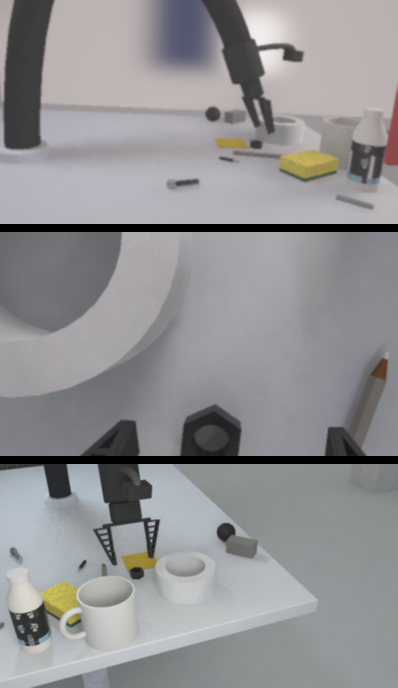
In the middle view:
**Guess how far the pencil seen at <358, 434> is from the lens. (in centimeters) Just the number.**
18.1

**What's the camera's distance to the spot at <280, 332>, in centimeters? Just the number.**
18.9

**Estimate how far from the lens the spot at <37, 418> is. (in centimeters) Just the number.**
20.1

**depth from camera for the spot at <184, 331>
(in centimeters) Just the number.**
19.2

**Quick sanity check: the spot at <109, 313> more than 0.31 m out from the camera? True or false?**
False.

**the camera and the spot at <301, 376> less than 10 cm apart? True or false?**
False.

